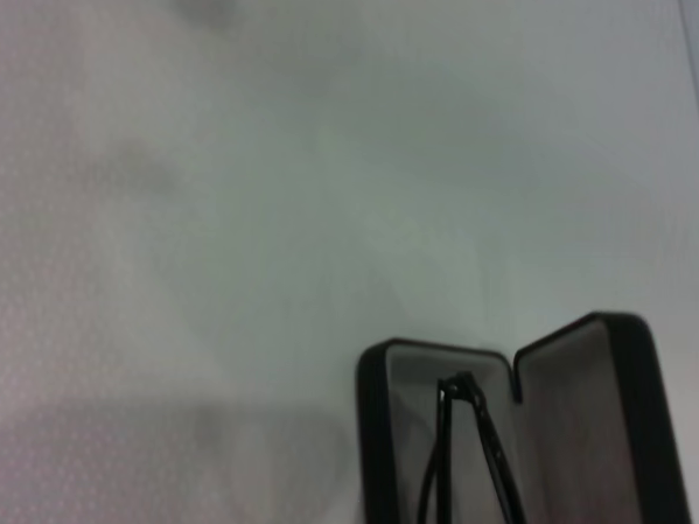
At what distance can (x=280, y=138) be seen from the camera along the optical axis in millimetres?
284

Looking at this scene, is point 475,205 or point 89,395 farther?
point 475,205

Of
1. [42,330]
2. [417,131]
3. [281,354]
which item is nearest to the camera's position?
[42,330]

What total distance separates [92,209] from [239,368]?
0.225 feet

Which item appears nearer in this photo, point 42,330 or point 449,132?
point 42,330

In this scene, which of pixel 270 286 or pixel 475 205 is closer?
pixel 270 286

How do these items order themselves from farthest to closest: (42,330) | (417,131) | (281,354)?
(417,131)
(281,354)
(42,330)

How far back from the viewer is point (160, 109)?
0.250 m

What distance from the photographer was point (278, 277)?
259mm

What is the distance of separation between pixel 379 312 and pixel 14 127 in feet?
0.478

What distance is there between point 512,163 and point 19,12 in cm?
24.4

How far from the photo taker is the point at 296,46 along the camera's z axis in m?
0.307

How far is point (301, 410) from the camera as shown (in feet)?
0.808

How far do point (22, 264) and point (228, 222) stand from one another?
0.233 ft

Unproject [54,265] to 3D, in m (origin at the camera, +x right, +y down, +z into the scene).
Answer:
(-0.086, 0.001, 0.208)

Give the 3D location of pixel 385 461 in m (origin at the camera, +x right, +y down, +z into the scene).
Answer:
(0.013, 0.070, 0.247)

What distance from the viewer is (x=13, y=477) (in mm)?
184

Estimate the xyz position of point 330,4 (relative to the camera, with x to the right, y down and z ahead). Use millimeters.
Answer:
(-9, -120, 330)

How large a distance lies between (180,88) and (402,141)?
113 mm

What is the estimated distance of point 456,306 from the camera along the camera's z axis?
315mm

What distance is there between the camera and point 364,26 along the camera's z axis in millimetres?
341

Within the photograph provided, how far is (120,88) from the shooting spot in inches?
9.54

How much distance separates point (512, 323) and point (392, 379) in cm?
10.0
